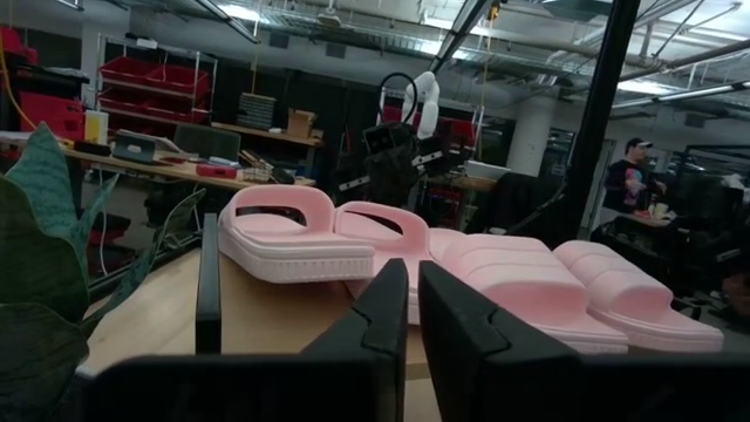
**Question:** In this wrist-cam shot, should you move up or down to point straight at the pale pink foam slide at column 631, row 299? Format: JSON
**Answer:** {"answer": "down"}

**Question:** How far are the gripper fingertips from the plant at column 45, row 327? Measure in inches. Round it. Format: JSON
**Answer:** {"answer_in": 8}

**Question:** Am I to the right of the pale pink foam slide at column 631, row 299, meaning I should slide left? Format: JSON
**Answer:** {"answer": false}

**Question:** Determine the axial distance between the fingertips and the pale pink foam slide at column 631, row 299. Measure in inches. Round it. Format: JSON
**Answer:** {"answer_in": 7}

